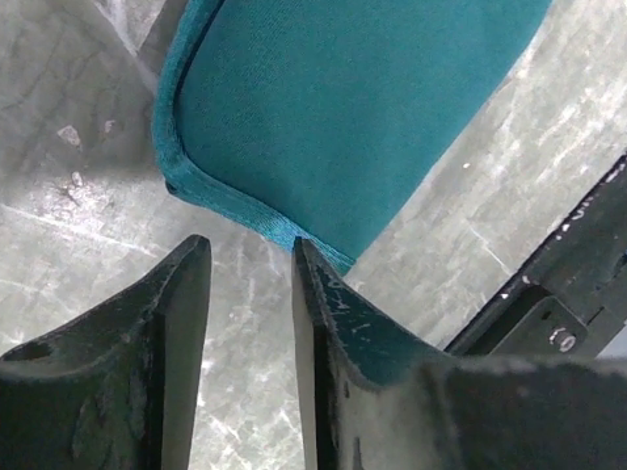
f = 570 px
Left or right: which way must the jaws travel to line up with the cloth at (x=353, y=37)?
right
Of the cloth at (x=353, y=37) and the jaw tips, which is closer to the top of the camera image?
the cloth at (x=353, y=37)
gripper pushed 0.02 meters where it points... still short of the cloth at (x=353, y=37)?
yes
